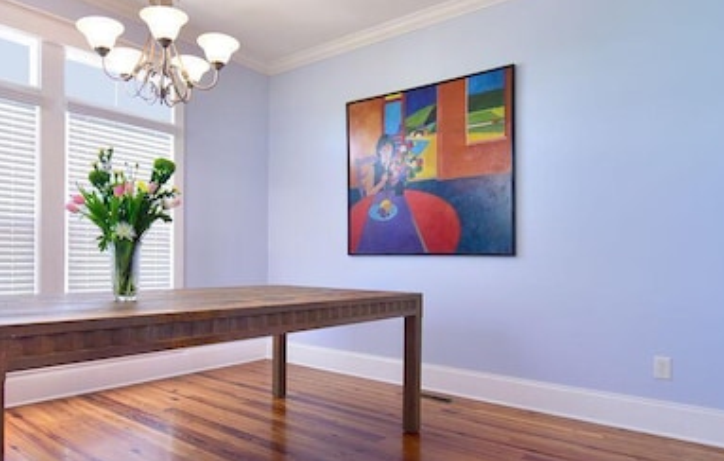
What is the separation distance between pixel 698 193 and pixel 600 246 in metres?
0.51

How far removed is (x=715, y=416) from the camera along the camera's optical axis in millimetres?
2790

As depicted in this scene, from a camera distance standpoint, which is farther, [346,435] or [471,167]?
[471,167]

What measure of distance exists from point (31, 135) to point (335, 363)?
268cm

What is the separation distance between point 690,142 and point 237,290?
2445 millimetres

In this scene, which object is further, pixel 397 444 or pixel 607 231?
pixel 607 231

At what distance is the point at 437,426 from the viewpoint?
2869mm

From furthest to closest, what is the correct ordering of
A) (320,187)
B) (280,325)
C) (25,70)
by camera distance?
(320,187)
(25,70)
(280,325)

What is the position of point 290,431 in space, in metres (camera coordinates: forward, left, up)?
(2.64, 0.39, -1.06)

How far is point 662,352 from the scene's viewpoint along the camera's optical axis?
9.68 ft

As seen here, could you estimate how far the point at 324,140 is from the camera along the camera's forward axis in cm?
438

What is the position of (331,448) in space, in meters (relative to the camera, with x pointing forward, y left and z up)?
(2.44, 0.15, -1.05)

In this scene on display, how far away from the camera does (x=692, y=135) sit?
9.77 ft

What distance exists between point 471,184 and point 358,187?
903mm

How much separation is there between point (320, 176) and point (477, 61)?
1.45 metres

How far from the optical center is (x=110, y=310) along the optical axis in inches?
59.5

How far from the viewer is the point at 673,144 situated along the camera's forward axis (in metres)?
3.02

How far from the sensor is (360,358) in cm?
402

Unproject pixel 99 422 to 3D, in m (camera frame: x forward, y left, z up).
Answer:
(2.64, 1.45, -1.05)

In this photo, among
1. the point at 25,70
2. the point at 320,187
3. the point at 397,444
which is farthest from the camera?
the point at 320,187

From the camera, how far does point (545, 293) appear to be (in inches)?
130

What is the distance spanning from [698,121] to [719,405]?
1428 millimetres

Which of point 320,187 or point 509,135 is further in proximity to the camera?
point 320,187
